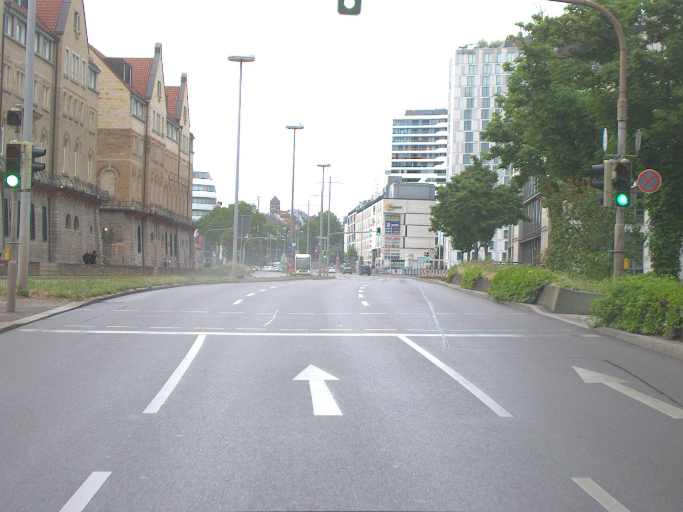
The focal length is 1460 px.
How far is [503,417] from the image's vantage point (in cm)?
1233

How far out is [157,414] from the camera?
12.2 metres

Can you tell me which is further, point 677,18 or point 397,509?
point 677,18

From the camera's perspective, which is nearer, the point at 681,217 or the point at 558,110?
the point at 681,217

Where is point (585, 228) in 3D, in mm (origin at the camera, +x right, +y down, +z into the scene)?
(6724, -765, 40413)

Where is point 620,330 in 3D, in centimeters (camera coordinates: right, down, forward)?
(424, 113, 2225)

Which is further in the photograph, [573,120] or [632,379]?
[573,120]

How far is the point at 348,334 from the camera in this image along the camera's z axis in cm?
2233

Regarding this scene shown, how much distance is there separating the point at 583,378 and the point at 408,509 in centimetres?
792

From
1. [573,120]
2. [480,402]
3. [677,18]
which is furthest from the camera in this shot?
[573,120]

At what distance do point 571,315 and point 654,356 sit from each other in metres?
9.09

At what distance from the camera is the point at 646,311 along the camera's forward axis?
836 inches

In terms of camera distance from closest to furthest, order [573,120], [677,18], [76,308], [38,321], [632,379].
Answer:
[632,379] < [38,321] < [76,308] < [677,18] < [573,120]

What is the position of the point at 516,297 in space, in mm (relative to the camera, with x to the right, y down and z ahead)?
(4065, 952, 33980)

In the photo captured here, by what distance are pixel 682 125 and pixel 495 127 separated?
1015 inches

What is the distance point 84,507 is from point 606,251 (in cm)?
3393

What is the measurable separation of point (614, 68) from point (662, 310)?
14726mm

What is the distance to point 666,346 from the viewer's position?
757 inches

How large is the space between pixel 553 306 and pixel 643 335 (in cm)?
898

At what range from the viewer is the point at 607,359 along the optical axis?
18165 millimetres

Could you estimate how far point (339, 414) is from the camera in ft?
41.2

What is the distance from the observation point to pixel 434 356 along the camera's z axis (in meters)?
18.2

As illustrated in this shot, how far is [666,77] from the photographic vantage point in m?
33.8
